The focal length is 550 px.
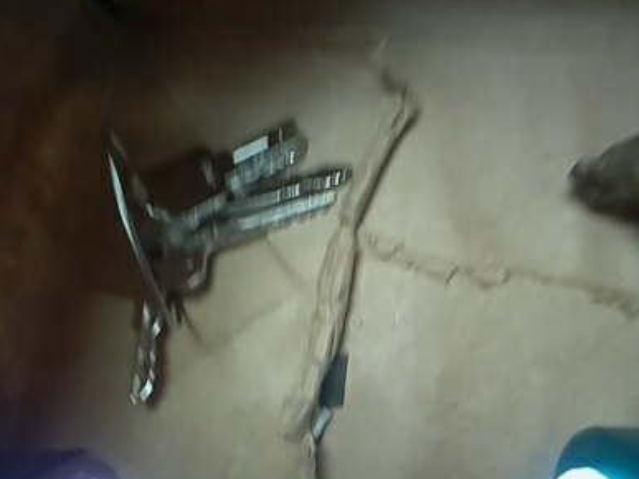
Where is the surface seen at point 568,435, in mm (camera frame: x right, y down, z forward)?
(58, 45, 121)

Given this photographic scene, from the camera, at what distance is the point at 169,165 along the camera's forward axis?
15.6cm

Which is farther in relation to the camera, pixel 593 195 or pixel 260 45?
pixel 260 45

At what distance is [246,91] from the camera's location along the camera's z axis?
158 millimetres

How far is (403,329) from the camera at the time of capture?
0.442ft

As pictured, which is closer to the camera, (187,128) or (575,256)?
(575,256)

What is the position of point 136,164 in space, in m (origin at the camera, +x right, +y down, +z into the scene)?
(-0.053, -0.022, 0.158)

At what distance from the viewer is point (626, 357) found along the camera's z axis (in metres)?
0.124

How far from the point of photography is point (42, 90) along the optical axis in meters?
0.149

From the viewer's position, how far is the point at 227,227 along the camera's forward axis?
0.148 m

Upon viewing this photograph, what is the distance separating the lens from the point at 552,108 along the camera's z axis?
5.54 inches

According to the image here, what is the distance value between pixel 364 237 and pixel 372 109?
0.114 feet

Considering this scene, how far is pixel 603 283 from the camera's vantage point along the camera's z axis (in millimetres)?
129

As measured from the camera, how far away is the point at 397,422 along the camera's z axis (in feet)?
0.423

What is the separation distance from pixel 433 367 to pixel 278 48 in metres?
0.098

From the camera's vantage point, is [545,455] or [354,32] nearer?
[545,455]

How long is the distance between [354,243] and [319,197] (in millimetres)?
16

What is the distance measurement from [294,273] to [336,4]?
7.7 centimetres

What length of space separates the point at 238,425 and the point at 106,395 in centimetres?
3.9

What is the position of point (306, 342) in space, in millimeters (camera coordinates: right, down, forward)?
(-3, 26, 137)
